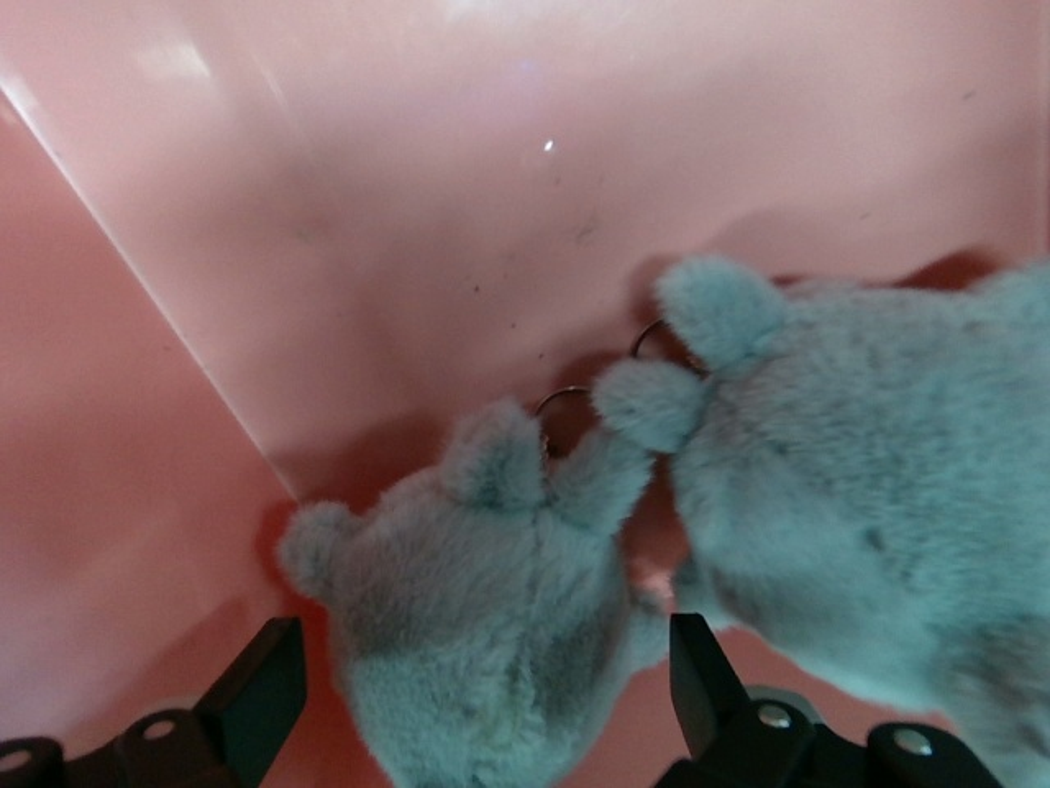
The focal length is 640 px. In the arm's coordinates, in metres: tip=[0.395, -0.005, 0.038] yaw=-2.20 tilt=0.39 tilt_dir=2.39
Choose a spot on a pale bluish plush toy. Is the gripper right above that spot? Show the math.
Pale bluish plush toy: pixel (489, 624)
Going straight down, the gripper lands at: (486, 627)
Error right in the picture ≈ 0.002 m
Error up in the picture ≈ 0.018 m
Picture right, in the arm's axes = (cos(yaw), sin(yaw)) = (cos(-2.20), sin(-2.20)) = (-0.589, -0.808)
Picture up, in the arm's axes = (-sin(yaw), cos(yaw)) = (0.808, -0.589)
Move = error right × picture right + error up × picture up = 0.002 × (-0.589, -0.808) + 0.018 × (0.808, -0.589) = (0.013, -0.012) m
Goal = tip + move = (0.395, -0.005) + (0.013, -0.012) = (0.408, -0.017) m
Length of the move = √(0.013² + (-0.012)²) = 0.018 m
Lined up (within 0.02 m)? 0.018 < 0.02, so yes
